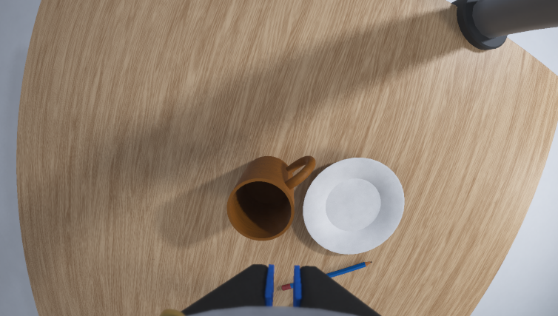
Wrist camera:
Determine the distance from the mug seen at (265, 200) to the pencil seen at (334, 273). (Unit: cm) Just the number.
15.5
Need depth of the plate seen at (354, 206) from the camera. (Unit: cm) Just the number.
38.0
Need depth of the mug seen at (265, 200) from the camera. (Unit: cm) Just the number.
38.3
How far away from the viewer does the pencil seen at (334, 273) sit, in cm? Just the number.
40.0
